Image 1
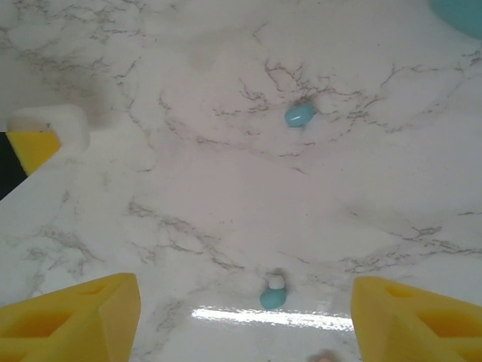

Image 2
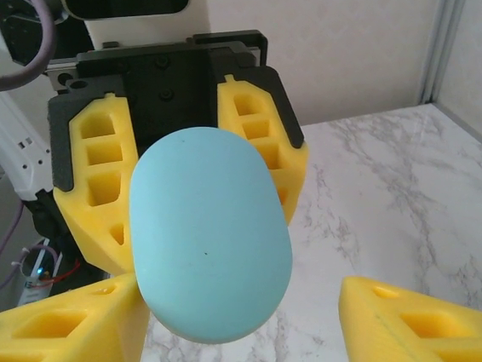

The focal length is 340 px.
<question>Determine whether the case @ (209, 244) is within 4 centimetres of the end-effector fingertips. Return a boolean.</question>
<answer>true</answer>
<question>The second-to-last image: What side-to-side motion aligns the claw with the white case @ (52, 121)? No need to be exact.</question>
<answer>16 centimetres left</answer>
